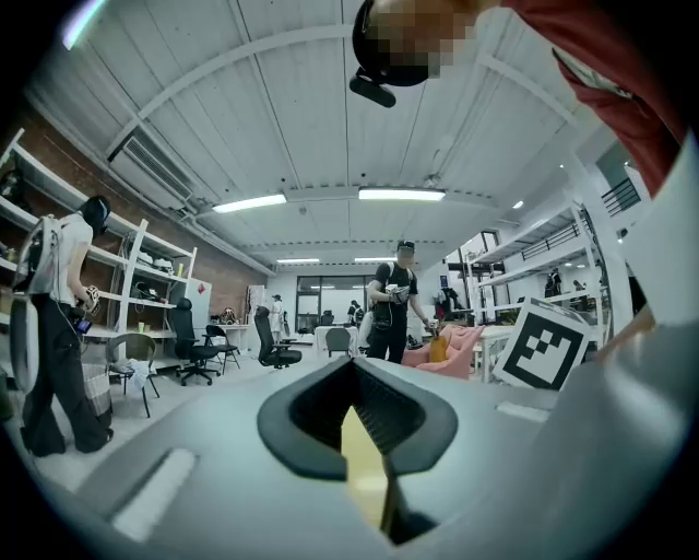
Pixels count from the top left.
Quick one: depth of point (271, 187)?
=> 2.23m
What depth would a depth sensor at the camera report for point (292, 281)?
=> 5.47m
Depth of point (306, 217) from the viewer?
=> 3.10m
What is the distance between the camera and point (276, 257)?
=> 4.88m
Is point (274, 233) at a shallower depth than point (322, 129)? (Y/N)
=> N
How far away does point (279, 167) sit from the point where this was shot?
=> 1.89m
